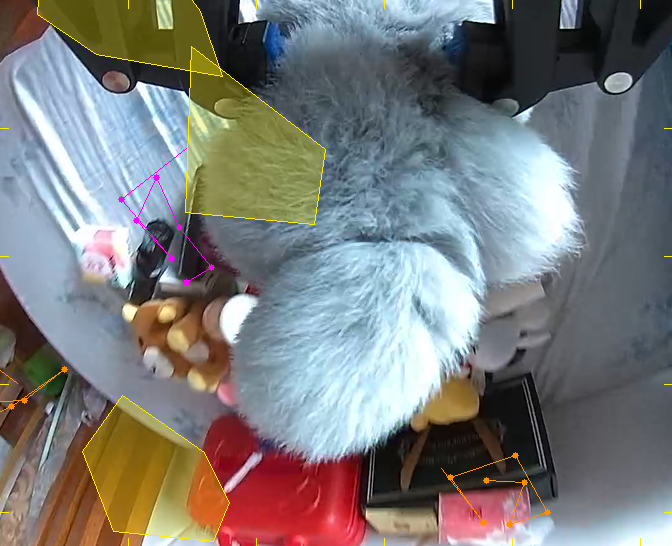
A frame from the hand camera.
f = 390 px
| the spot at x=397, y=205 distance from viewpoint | 0.08 m |
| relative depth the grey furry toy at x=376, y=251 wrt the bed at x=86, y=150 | -0.34 m |
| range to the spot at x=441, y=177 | 0.08 m |
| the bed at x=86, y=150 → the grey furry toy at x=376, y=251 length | 0.51 m |
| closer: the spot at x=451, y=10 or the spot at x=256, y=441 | The spot at x=451, y=10 |
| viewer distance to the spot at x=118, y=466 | 0.87 m |
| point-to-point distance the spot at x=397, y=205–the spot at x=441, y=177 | 0.01 m |
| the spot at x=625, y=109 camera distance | 0.31 m |
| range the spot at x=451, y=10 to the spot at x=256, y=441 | 0.65 m |
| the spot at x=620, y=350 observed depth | 0.50 m |
